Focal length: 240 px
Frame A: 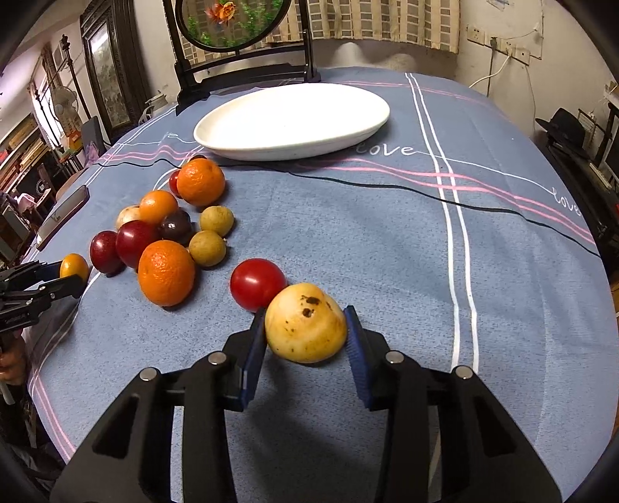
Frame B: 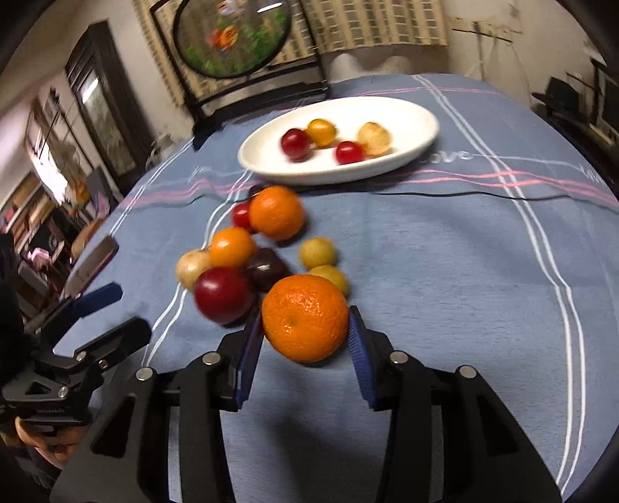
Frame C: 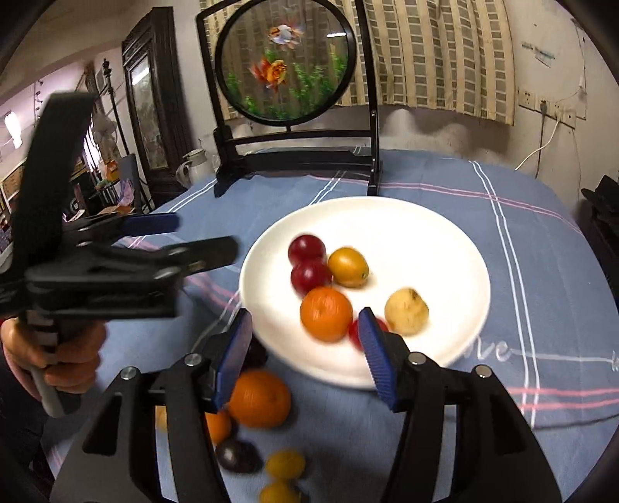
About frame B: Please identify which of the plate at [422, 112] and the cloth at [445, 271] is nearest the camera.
the cloth
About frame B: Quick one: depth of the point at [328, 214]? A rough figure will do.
approx. 204 mm
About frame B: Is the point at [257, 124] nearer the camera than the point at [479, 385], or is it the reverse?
the point at [479, 385]
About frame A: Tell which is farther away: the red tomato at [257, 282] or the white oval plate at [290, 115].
the white oval plate
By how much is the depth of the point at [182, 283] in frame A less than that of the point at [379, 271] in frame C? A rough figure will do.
117 mm
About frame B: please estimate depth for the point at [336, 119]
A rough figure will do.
approx. 335 mm
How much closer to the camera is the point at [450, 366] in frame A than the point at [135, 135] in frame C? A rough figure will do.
1242 mm
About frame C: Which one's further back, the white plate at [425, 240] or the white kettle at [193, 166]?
the white kettle
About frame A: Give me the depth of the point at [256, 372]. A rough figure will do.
approx. 84 mm
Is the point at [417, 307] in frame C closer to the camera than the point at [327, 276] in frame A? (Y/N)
N
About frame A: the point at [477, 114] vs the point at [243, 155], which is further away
the point at [477, 114]
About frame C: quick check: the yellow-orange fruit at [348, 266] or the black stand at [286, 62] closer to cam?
the yellow-orange fruit
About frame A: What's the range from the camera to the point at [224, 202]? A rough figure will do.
approx. 206 mm
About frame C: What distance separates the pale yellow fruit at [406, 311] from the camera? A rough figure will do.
approx. 170 mm
